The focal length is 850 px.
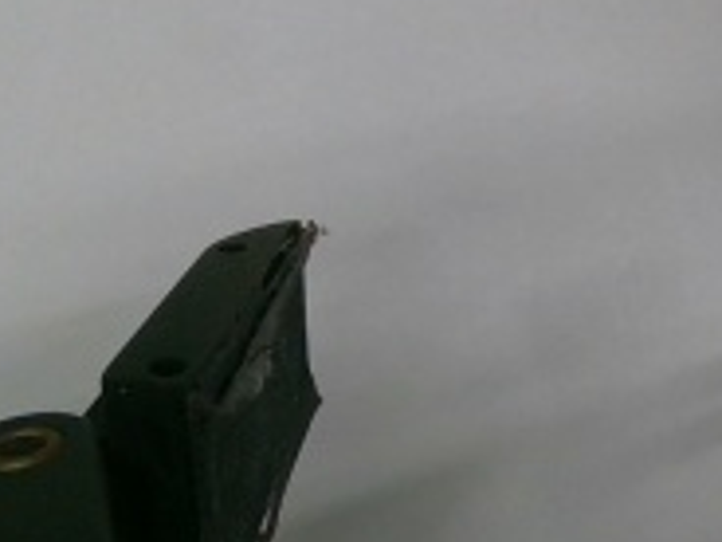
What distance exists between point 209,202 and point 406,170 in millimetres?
38

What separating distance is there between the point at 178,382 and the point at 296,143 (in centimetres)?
10.4

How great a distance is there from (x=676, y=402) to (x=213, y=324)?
0.103 metres

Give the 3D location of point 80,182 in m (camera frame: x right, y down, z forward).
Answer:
(-0.051, -0.016, 0.164)

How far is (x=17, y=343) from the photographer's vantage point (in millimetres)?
152

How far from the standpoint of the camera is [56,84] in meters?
0.173

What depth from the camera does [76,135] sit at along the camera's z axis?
168 millimetres

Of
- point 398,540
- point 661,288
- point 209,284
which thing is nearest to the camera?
point 209,284

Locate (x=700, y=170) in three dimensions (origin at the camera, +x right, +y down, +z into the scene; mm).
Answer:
(72, -21, 172)

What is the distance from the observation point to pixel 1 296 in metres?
0.155

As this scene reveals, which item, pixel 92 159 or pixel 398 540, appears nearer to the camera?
pixel 398 540

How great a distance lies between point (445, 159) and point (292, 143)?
0.100ft

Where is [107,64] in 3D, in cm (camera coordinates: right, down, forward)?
(-5.0, -4.1, 17.5)

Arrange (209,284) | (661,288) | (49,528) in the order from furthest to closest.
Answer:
(661,288) → (209,284) → (49,528)

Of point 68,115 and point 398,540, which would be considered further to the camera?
point 68,115

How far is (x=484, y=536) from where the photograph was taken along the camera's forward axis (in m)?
0.142

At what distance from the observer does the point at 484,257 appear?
0.532 ft

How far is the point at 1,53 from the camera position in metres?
0.175

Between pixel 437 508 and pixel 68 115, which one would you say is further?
pixel 68 115

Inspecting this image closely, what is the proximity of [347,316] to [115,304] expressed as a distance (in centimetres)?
4.0

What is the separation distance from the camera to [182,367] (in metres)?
0.075

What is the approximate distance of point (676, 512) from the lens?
5.69 inches
